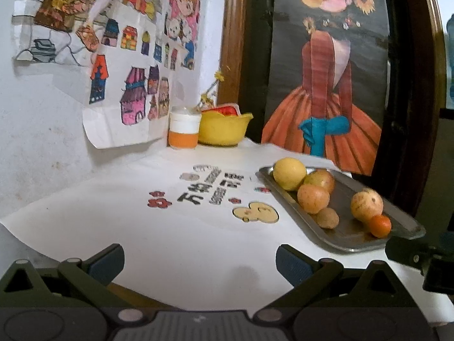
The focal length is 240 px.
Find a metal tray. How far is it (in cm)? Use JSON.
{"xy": [351, 235], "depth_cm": 25.6}
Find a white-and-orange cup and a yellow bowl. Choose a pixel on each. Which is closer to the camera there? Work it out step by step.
White-and-orange cup: pixel (184, 120), depth ≈ 58.3 cm
Yellow bowl: pixel (218, 128), depth ≈ 65.1 cm
Comparison: 58.3 < 65.1
Answer: white-and-orange cup
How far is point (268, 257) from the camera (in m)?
0.21
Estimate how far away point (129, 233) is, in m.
0.23
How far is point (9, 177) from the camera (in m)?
0.21
